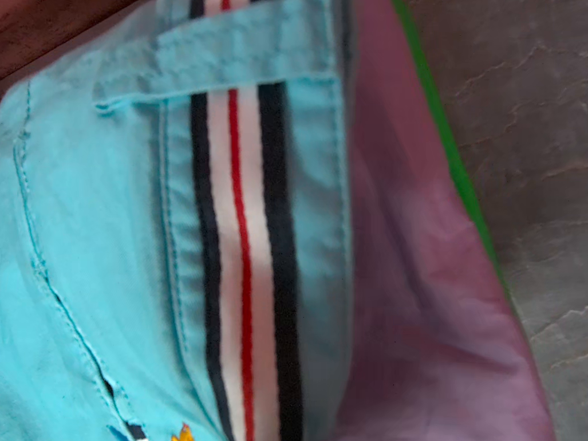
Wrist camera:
Checking: how far is the striped waistband at (241, 260) from my camera right now? Measure in inches. Digits only.
=> 3.0
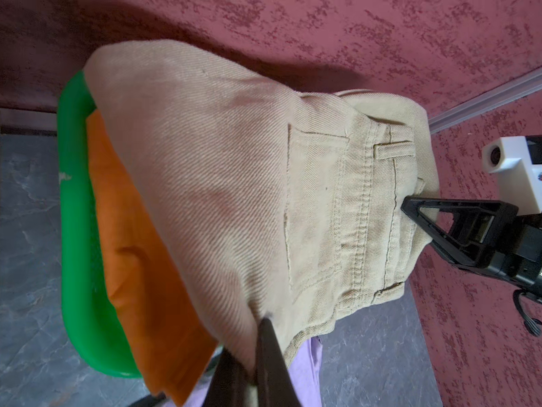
Checking: how far is the basket at (79, 217) from my camera right now? Measure in inches. Digits only.
=> 6.4
